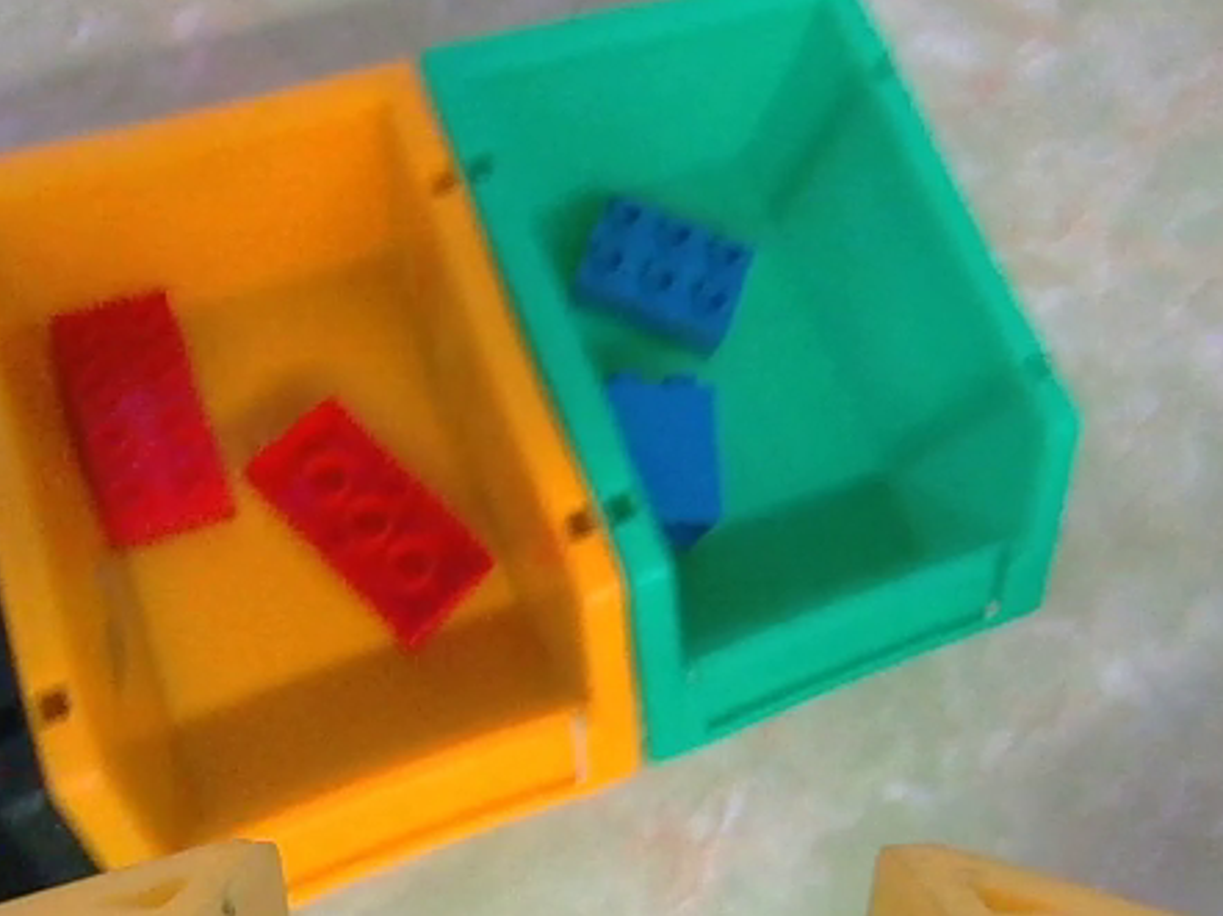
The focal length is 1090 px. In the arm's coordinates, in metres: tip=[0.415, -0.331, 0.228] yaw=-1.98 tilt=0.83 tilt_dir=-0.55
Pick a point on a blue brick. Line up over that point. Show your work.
Blue brick: at (659, 269)
Spot straight below the gripper: (467, 835)
Offset right in the image ~ 0.050 m
Offset up in the image ~ 0.159 m
Image right, in the arm's axes = (cos(yaw), sin(yaw)) = (cos(-1.98), sin(-1.98)) = (-0.398, -0.917)
Image up, in the arm's axes = (-sin(yaw), cos(yaw)) = (0.917, -0.398)
Move = offset right * image right + offset up * image up = 0.050 * (-0.398, -0.917) + 0.159 * (0.917, -0.398) = (0.126, -0.109) m
Goal = tip + move = (0.415, -0.331) + (0.126, -0.109) = (0.541, -0.440) m
Distance to move = sqrt(0.126**2 + (-0.109)**2) = 0.167 m
Already lined up (within 0.02 m)? 0.167 >= 0.02, so no
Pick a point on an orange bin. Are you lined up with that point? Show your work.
Orange bin: at (217, 690)
Spot straight below the gripper: (467, 835)
Offset right in the image ~ -0.067 m
Offset up in the image ~ 0.035 m
Image right, in the arm's axes = (cos(yaw), sin(yaw)) = (cos(-1.98), sin(-1.98)) = (-0.398, -0.917)
Image up, in the arm's axes = (-sin(yaw), cos(yaw)) = (0.917, -0.398)
Move = offset right * image right + offset up * image up = -0.067 * (-0.398, -0.917) + 0.035 * (0.917, -0.398) = (0.059, 0.048) m
Goal = tip + move = (0.415, -0.331) + (0.059, 0.048) = (0.474, -0.283) m
Distance to move = sqrt(0.059**2 + 0.048**2) = 0.076 m
Lined up (within 0.02 m)? 0.076 >= 0.02, so no
